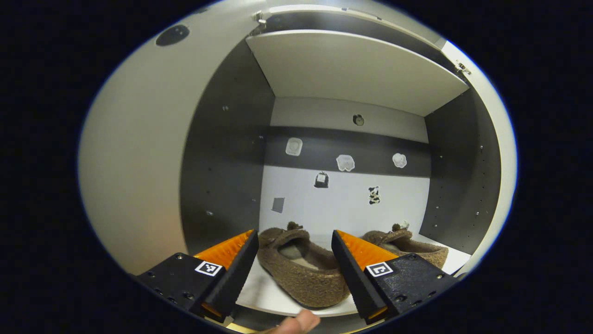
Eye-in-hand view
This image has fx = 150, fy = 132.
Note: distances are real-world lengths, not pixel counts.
Distance from the spot at pixel (350,228) to the spot at pixel (227,183)? 29.2 cm.
When you look at this photo, can you tell me which of the two, the spot at pixel (227,183) or the spot at pixel (339,234), is positioned farther away from the camera that took it? The spot at pixel (227,183).
depth of the spot at pixel (325,238) 31.8 cm.
The spot at pixel (350,228) — depth? 31.4 cm.
Give me the range from the camera to the spot at pixel (207,155). 13.9 cm.
